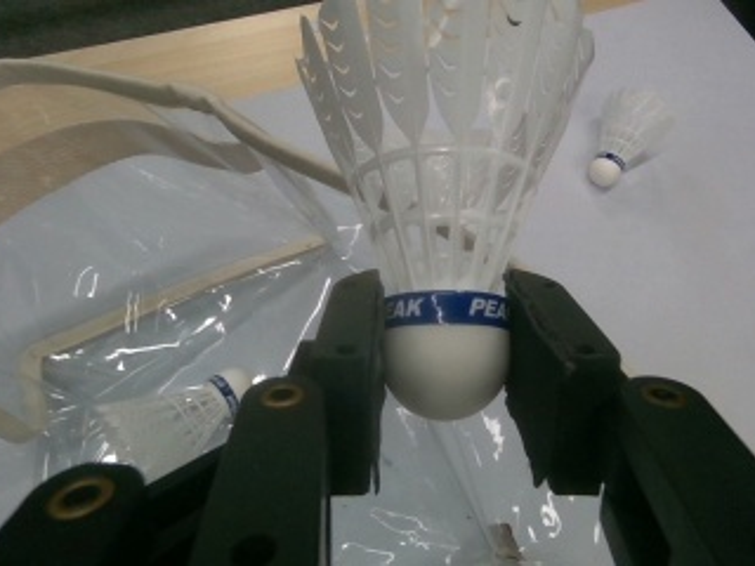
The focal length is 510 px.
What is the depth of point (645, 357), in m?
0.39
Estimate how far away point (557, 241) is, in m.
0.42
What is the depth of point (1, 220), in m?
0.22
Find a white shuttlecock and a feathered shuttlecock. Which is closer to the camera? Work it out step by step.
White shuttlecock: pixel (638, 119), depth ≈ 43.0 cm
Feathered shuttlecock: pixel (159, 428), depth ≈ 26.1 cm
Depths: 26.1 < 43.0
Closer to the camera: feathered shuttlecock
